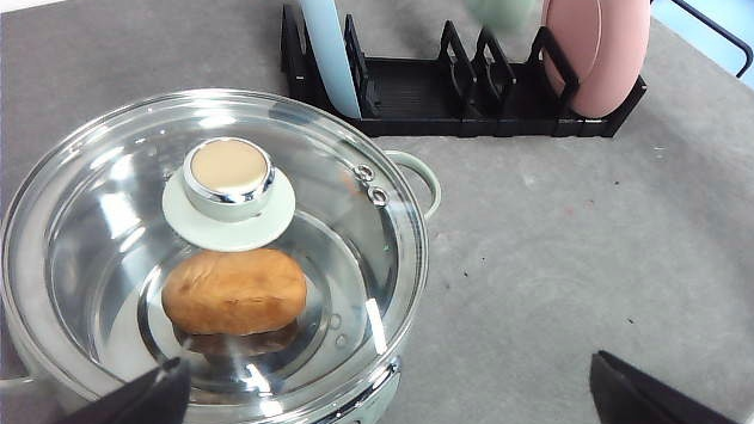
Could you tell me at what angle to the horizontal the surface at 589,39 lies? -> 79°
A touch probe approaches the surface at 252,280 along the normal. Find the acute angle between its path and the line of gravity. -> 21°
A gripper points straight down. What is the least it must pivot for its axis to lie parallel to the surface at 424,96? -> 89°
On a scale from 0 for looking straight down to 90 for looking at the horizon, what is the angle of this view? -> 40°
